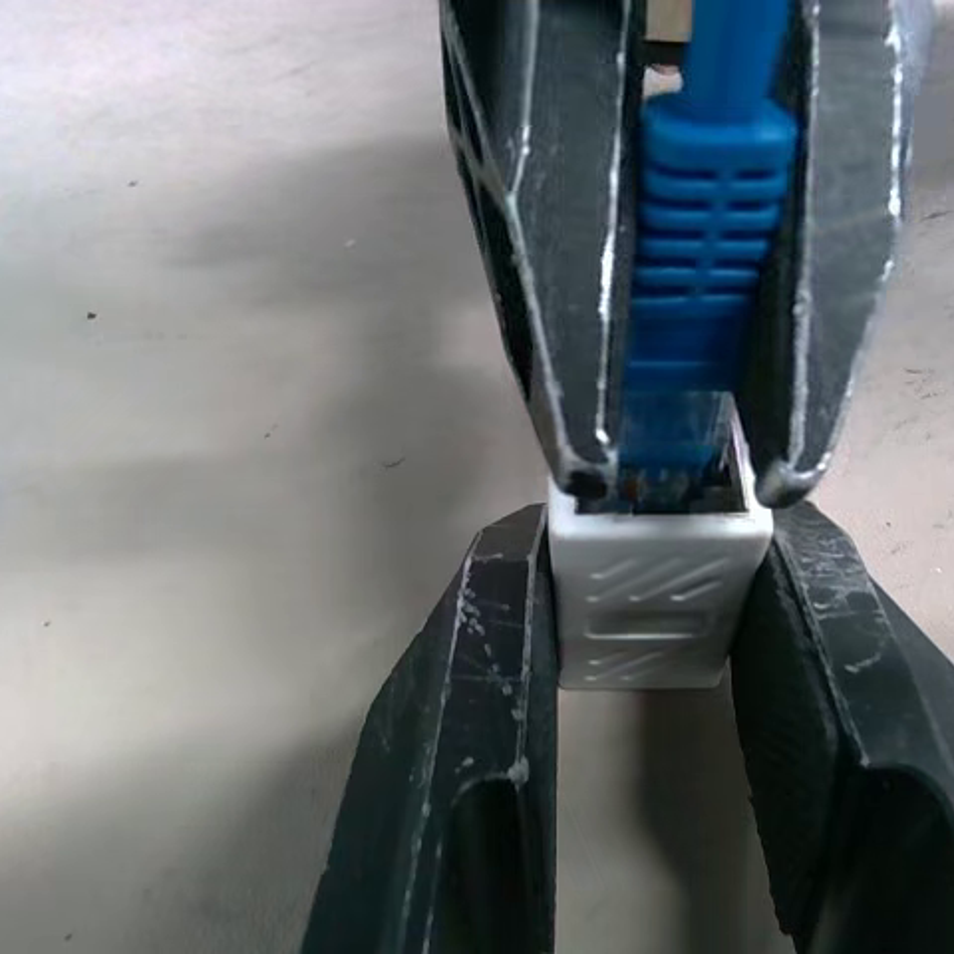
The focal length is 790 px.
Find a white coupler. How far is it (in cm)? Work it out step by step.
Location: (652, 595)
Edges: (554, 574), (762, 557)
Apparent size = √((762 - 554)² + (574 - 557)²) = 209 px
True size ≈ 2.1 cm
Distance from the camera = focal length × true size / apparent size = 790 × 2.1 / 209 = 7.9 cm
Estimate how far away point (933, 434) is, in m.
0.11
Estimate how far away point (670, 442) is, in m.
0.07
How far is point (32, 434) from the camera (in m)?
0.12
